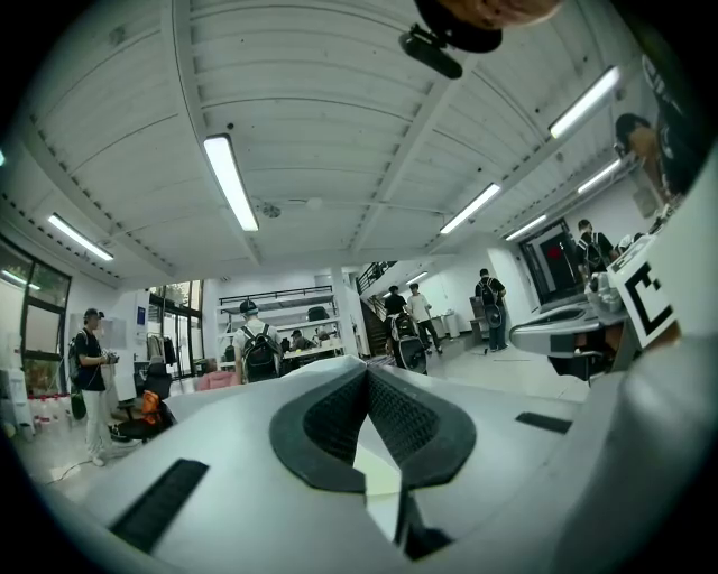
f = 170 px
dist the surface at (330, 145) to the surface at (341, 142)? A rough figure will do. 0.1 m
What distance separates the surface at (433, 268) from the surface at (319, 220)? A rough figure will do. 4.1 m
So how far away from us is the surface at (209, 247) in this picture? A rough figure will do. 2.2 m
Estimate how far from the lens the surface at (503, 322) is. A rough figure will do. 2.9 m
